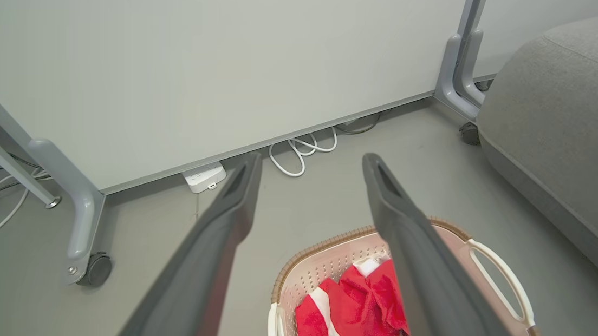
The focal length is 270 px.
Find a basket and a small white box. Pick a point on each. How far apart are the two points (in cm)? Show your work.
Basket: pixel (322, 262), depth ~ 39.7 cm
Small white box: pixel (203, 176), depth ~ 66.1 cm
Offset in the image plane ~ 30.7 cm
Depth offset = 66.1 - 39.7 = 26.4 cm
Total distance = sqrt(offset in the image plane**2 + depth offset**2) = sqrt(30.7**2 + 26.4**2) = 40.5 cm
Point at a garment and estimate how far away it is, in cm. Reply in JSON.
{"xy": [350, 314], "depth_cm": 35.2}
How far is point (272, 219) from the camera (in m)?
0.595
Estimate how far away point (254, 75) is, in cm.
55.0
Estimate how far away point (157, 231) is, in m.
0.591
